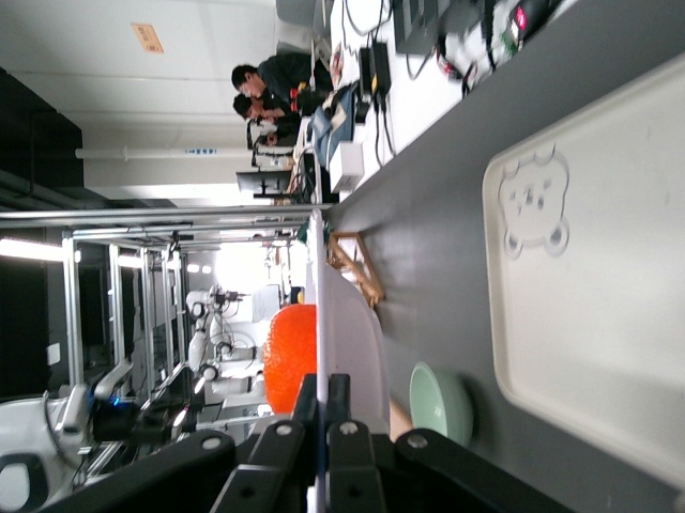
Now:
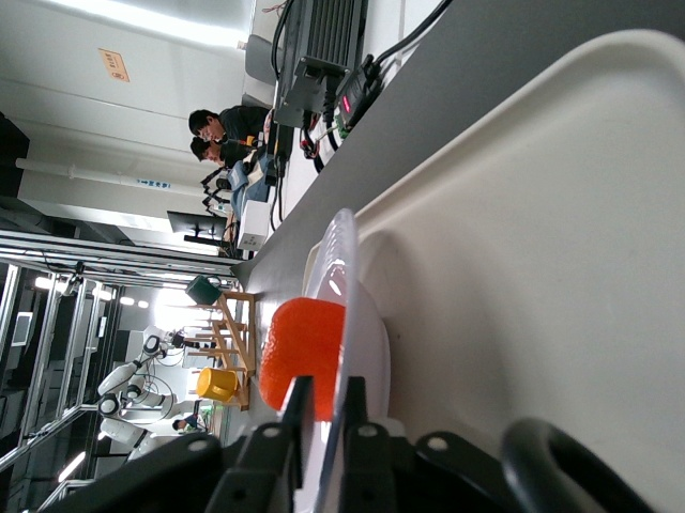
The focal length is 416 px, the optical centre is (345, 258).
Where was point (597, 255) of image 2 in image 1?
out of view
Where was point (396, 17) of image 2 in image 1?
out of view
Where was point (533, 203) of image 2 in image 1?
out of view
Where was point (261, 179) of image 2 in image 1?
[346, 120]
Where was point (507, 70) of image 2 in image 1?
out of view
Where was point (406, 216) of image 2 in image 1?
[658, 99]
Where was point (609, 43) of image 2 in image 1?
out of view
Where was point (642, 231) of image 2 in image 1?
out of view
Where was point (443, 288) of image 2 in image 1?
out of view
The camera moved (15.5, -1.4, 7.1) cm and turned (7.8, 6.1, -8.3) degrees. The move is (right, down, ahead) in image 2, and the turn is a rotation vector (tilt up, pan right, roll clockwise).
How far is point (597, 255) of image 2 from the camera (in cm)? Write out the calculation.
Match in image 1: out of view, so can't triangulate
Depth by eye ≈ 11.3 cm
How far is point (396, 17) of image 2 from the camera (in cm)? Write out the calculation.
Match in image 1: out of view, so can't triangulate
Depth by eye ≈ 33.9 cm
